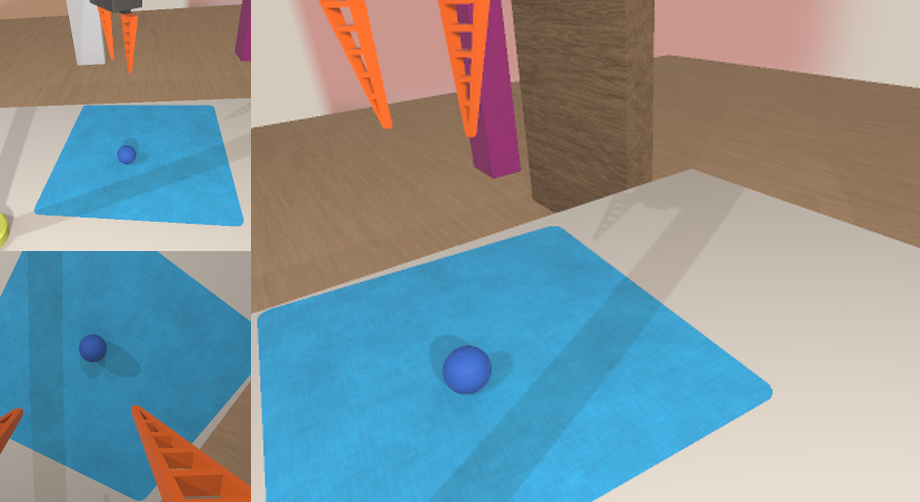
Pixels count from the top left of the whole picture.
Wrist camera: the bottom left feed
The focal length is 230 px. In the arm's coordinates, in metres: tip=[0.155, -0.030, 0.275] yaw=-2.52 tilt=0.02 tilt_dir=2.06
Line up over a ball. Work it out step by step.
Ball: pixel (92, 348)
Spot straight below the gripper: (85, 350)
Error right in the picture: about 0.011 m
Error up in the picture: about 0.003 m
Picture right, in the arm's axes = (cos(yaw), sin(yaw)) = (cos(-2.52), sin(-2.52)) = (-0.813, -0.582)
Picture up, in the arm's axes = (-sin(yaw), cos(yaw)) = (0.582, -0.813)
Move = error right * picture right + error up * picture up = 0.011 * (-0.813, -0.582) + 0.003 * (0.582, -0.813) = (-0.007, -0.009) m
New position = tip + move = (0.155, -0.030) + (-0.007, -0.009) = (0.148, -0.039) m
Length of the move = sqrt((-0.007)^2 + (-0.009)^2) = 0.011 m
Lined up already (within 0.02 m)? 0.011 < 0.02, so yes
